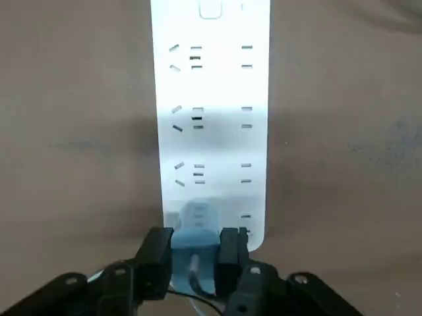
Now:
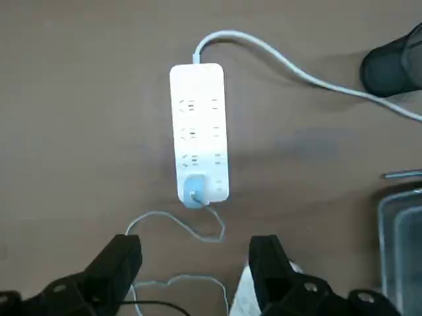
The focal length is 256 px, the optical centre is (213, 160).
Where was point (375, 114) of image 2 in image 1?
out of view
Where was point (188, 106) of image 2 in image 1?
[190, 60]
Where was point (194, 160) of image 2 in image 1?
[199, 175]
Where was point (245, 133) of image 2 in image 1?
[301, 122]
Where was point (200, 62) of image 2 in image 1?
out of view
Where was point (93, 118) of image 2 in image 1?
out of view
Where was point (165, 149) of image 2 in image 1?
[142, 146]
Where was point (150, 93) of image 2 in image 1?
[110, 30]
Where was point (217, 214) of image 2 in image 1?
hidden
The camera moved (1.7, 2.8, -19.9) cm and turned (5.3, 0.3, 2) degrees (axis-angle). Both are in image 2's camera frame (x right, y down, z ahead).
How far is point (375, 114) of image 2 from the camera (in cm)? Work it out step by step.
Same point in image 1: out of view, so can't triangulate
Depth ≈ 41.2 cm
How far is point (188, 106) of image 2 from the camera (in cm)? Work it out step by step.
Same point in image 1: (190, 60)
Lens distortion: small
Corrected for the turn = (190, 60) rotated by (-5.3, -0.3, -2) degrees = (186, 87)
Parallax in y = 87 - 106 = -19 px
Pixels from centre = 87 - 160 = -73 px
Depth = (focal length × move down - pixels from centre × move ahead) / parallax = (256 × 2.8 - (-73) × (-19.9)) / (-19) = (716.8 - 1452.7) / (-19) = -735.9 / (-19) = 38.7 cm
